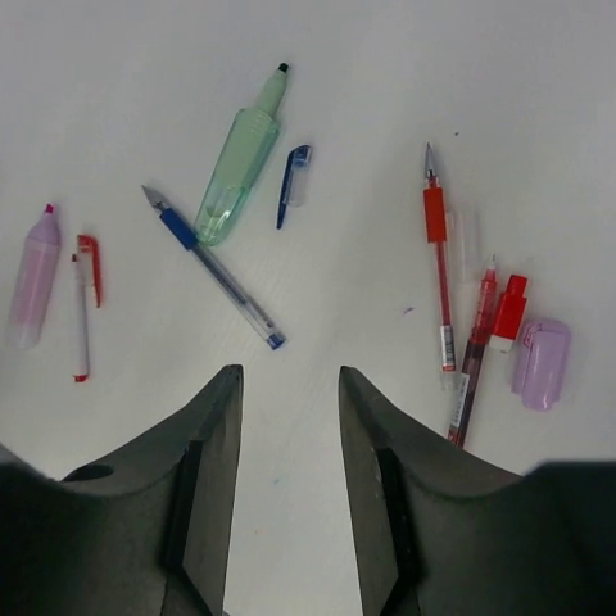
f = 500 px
[request] To stack the red clip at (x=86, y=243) on top of the red pen at (x=434, y=193), which way across the picture must the red clip be moved, left or right?
[reply] Right
[request] Sweeping the gripper from the image's left edge toward its right edge, which object does it meet first, the red pen at (x=434, y=193) or the red clip?
[reply] The red clip
